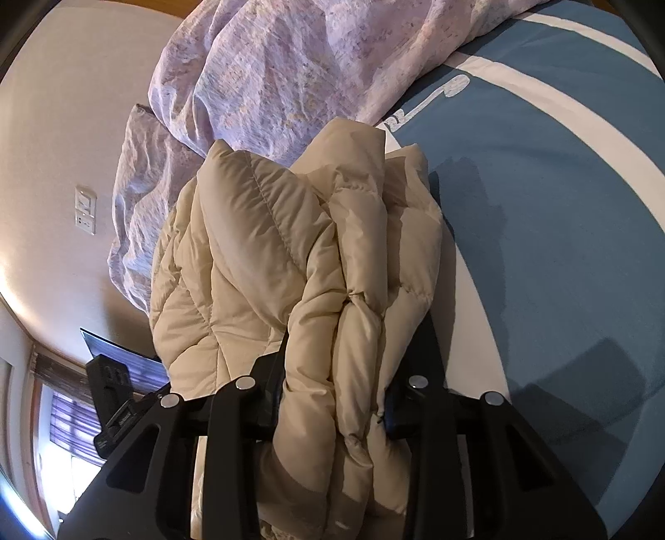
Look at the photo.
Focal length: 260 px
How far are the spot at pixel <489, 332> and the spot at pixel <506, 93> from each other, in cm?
Approximately 17.2 centimeters
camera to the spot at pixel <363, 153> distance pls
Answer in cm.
Approximately 10.9 centimeters
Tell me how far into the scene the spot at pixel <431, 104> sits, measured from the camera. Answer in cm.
Approximately 18.9 centimeters
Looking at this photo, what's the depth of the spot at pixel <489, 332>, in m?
Approximately 0.098 meters
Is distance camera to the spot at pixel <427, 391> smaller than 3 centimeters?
No
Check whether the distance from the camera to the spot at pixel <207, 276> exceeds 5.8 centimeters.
Yes
